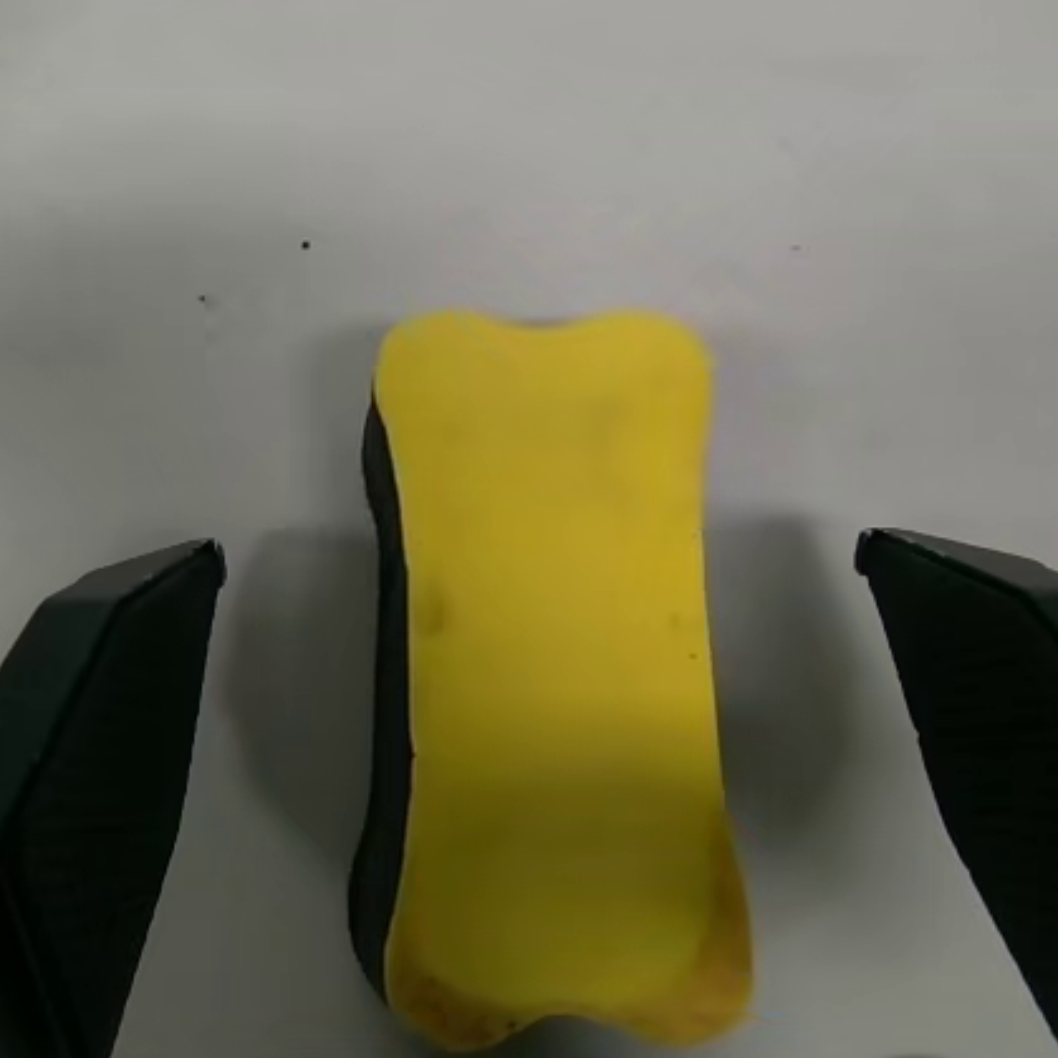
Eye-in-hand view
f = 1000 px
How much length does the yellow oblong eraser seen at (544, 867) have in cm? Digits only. 6.9
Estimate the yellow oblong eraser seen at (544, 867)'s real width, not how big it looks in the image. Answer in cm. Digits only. 3.4
